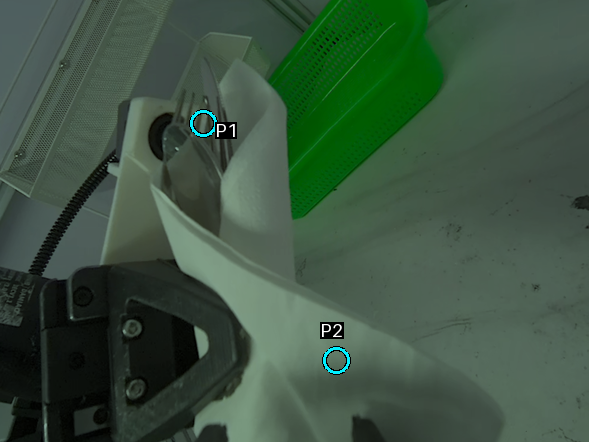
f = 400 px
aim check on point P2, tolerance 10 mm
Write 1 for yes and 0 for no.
0
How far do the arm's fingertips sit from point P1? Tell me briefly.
103 mm, roughly.
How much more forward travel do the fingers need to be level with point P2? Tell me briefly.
Approx. 6 mm.
